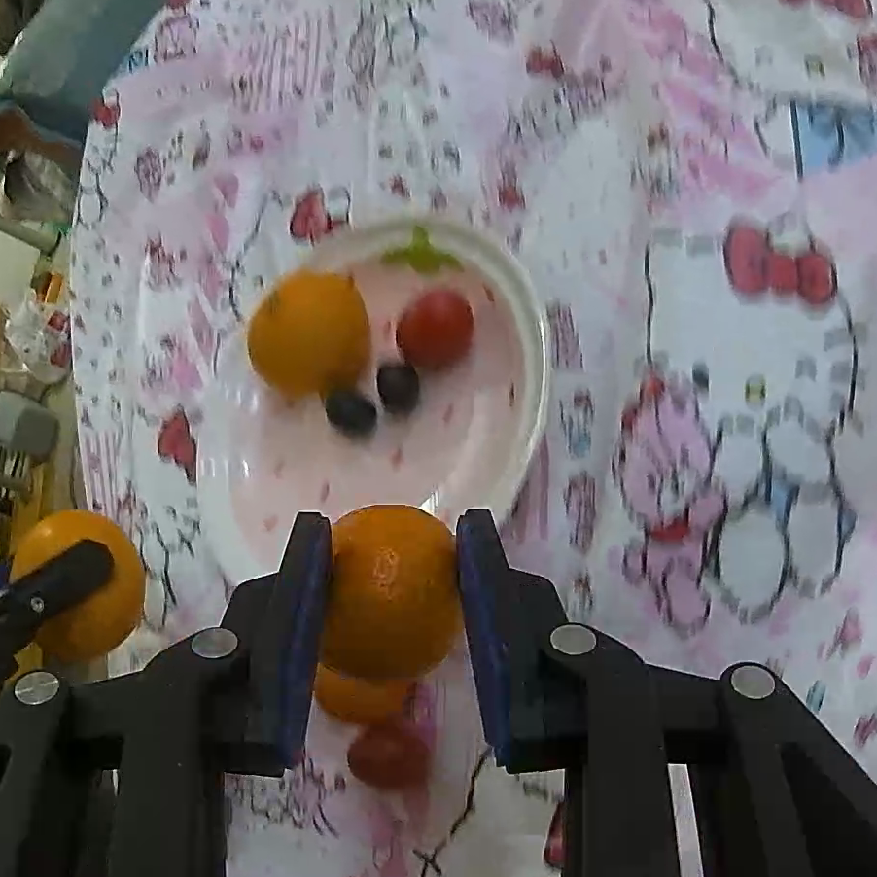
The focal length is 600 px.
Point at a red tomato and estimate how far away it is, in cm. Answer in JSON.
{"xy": [436, 325], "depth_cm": 25.9}
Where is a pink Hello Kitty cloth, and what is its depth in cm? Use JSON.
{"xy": [803, 49], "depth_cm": 18.9}
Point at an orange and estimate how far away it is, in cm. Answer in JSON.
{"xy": [393, 606], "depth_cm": 11.6}
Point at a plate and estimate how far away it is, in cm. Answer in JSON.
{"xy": [273, 461], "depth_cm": 31.6}
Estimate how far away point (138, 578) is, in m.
0.22
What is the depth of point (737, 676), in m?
0.07
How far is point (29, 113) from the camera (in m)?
0.43
